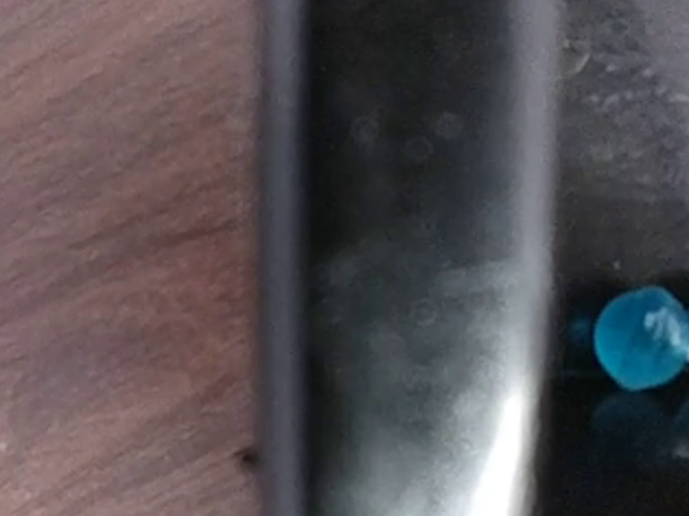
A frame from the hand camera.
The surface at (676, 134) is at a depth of 11.6 cm.
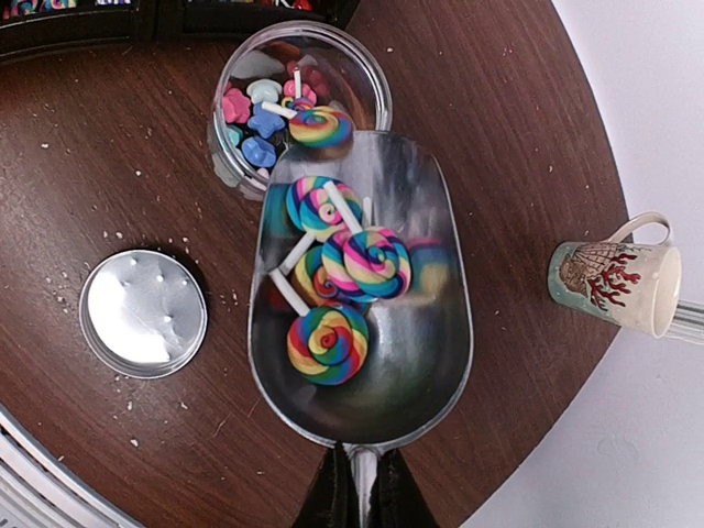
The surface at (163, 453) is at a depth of 23.4 cm.
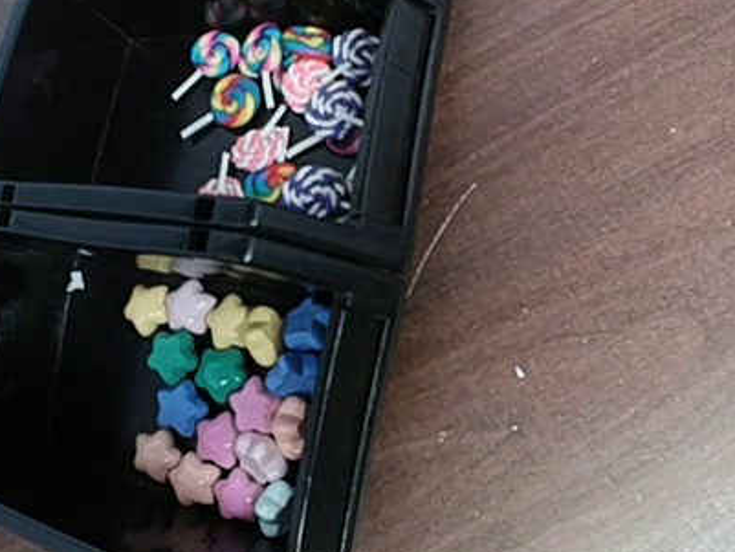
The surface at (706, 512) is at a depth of 20.8 cm.
